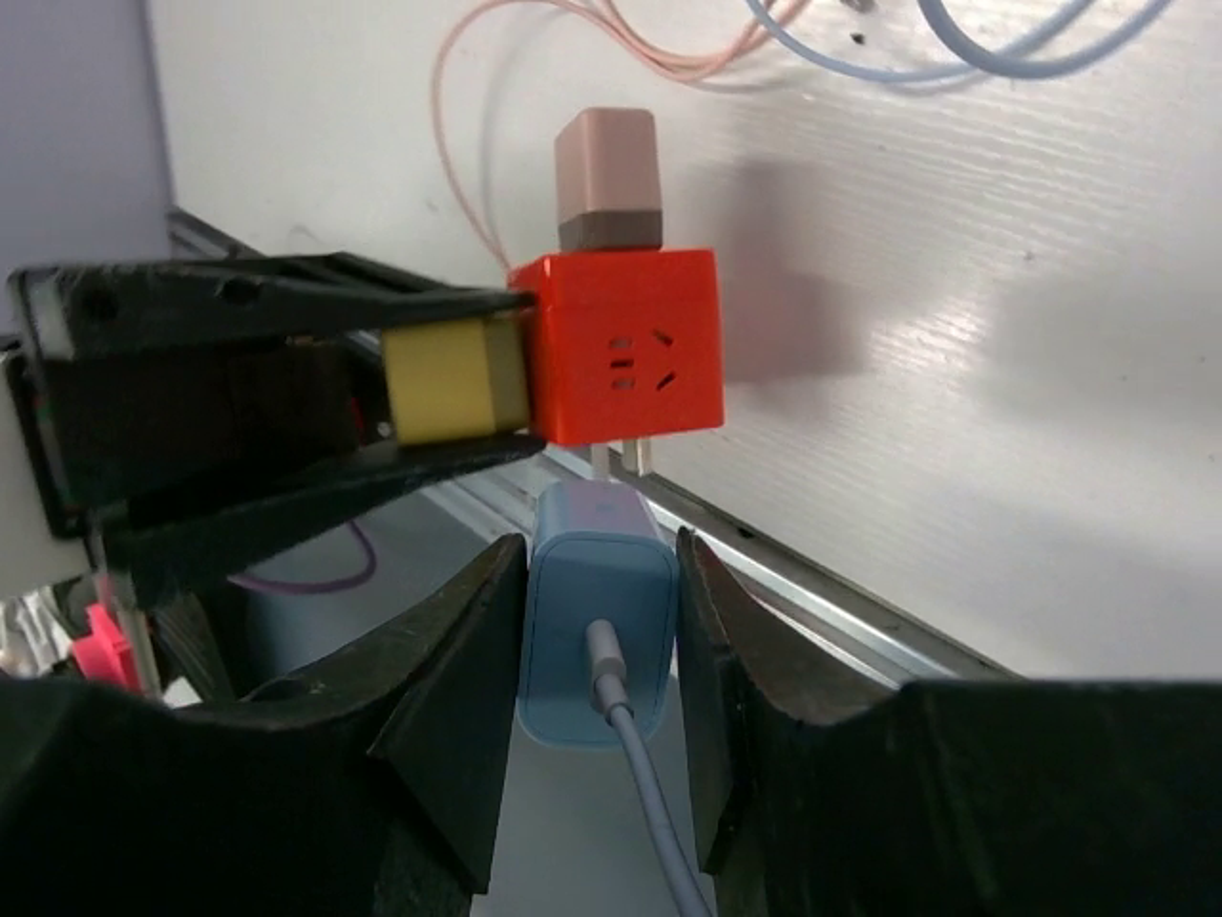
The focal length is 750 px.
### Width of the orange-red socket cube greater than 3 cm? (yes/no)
Yes

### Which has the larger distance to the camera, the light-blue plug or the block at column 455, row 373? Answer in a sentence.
That would be the block.

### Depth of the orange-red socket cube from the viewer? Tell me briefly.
23.0 cm from the camera.

